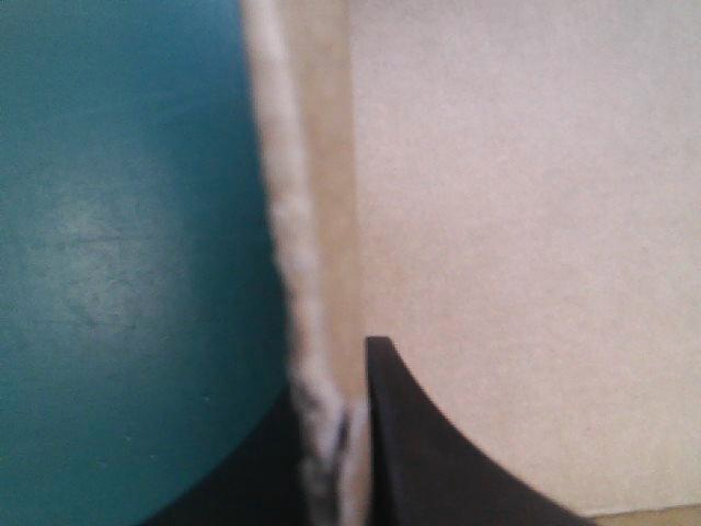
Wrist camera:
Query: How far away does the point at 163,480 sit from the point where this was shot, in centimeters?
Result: 19.1 centimeters
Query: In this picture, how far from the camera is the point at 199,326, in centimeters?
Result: 17.8 centimeters
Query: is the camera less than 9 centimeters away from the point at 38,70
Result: no
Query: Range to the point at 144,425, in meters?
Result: 0.186 meters
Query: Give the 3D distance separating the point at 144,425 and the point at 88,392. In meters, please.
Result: 0.022 meters
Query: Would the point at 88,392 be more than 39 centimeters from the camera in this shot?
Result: no
